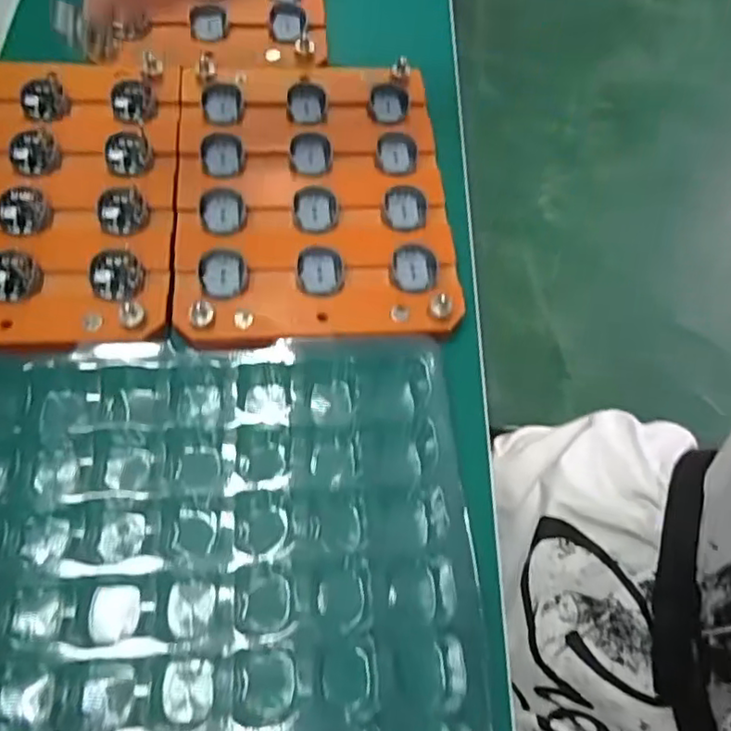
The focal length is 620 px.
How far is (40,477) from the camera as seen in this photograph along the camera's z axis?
0.916 feet

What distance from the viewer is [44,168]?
335 mm

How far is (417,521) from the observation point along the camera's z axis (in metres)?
0.292

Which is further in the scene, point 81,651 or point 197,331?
point 197,331

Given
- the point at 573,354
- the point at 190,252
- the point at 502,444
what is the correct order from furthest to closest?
the point at 573,354
the point at 502,444
the point at 190,252

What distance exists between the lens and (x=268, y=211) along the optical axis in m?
0.342

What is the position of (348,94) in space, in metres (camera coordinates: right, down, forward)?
(-0.010, -0.167, 0.382)

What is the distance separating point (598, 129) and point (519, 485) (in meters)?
1.119

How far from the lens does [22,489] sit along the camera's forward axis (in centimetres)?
27.5

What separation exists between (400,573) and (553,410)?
3.113ft

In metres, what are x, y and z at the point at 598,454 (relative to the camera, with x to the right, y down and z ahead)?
(0.155, 0.059, 0.417)

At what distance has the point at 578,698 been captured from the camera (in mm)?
378

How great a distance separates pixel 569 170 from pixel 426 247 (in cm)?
108.6

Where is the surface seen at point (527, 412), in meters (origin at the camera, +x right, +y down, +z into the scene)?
(0.300, 0.088, 1.158)

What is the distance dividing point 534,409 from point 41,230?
983mm

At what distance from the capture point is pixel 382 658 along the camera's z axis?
0.251 meters

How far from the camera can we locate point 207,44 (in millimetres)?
381

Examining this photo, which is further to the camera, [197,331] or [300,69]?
[300,69]

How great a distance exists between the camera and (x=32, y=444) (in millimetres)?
286

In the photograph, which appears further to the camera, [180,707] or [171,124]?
[171,124]

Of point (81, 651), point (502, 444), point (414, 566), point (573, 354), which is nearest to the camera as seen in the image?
point (81, 651)

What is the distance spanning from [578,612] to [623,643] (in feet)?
0.115

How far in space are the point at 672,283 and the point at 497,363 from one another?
380mm
